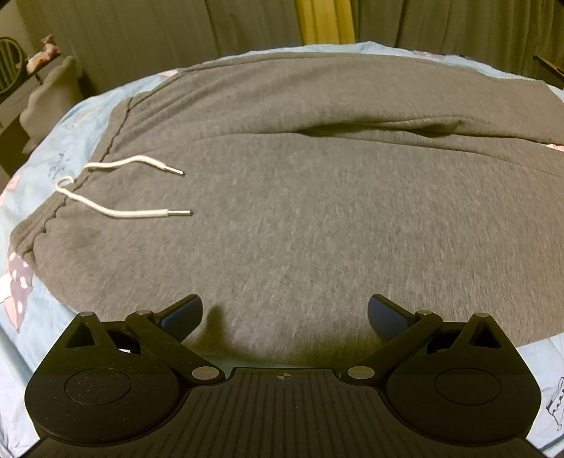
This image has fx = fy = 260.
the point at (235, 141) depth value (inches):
9.1
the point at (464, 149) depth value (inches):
7.7
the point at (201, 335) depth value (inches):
5.5
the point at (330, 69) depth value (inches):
12.1
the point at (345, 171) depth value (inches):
8.1
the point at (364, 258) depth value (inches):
6.3
